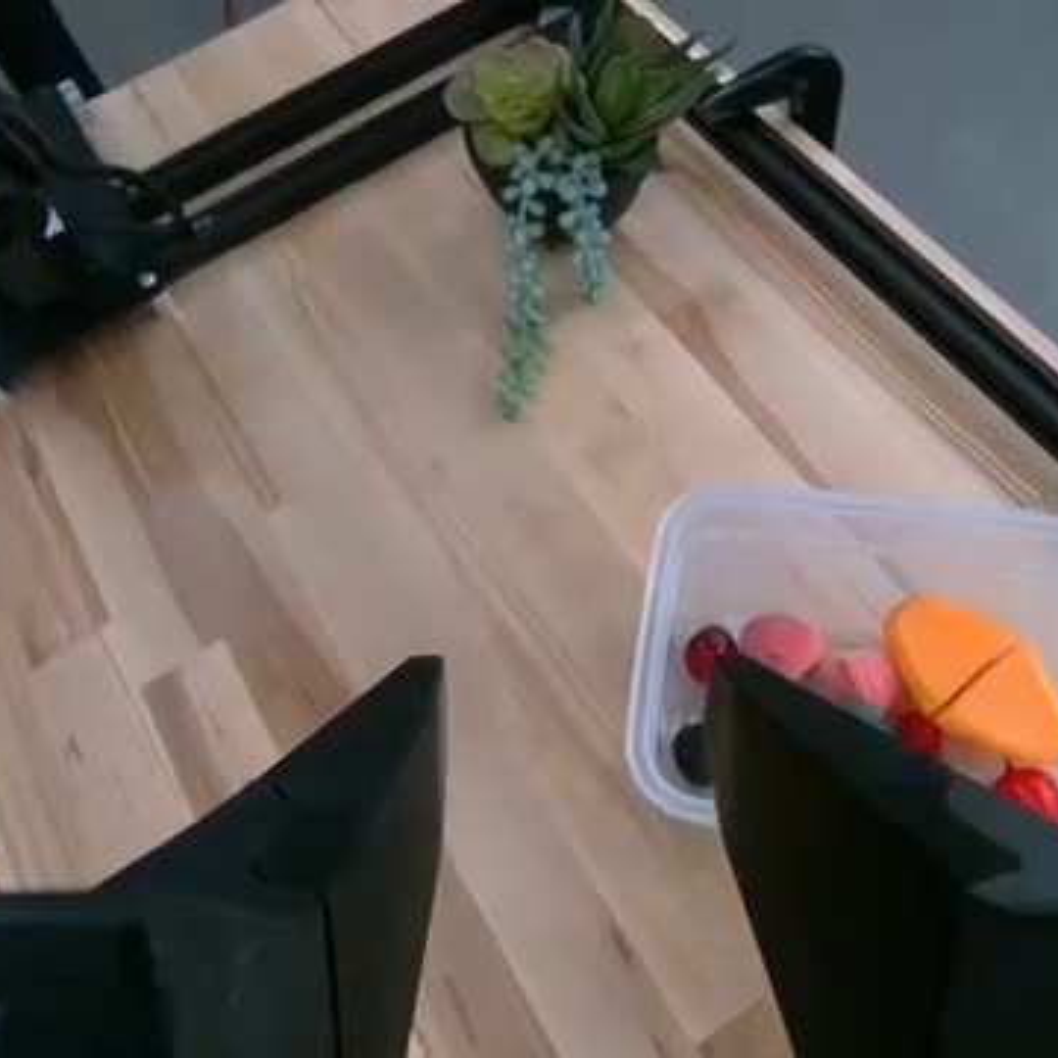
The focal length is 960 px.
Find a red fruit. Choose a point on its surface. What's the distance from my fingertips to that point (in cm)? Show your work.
Where the fingertips would meet: at (590, 695), depth ≈ 10.9 cm
Red fruit: at (777, 636), depth ≈ 38.2 cm
Ahead = object depth - fingertip depth = 38.2 - 10.9 = 27.3 cm
Right of the fingertips ≈ 10.1 cm
Down from the fingertips ≈ 2.3 cm
Distance = √(ahead² + right² + down²) = √(27.3² + 10.1² + 2.3²) = 29.2 cm
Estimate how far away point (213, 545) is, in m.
0.473
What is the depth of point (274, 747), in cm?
42.1
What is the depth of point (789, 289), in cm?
49.1
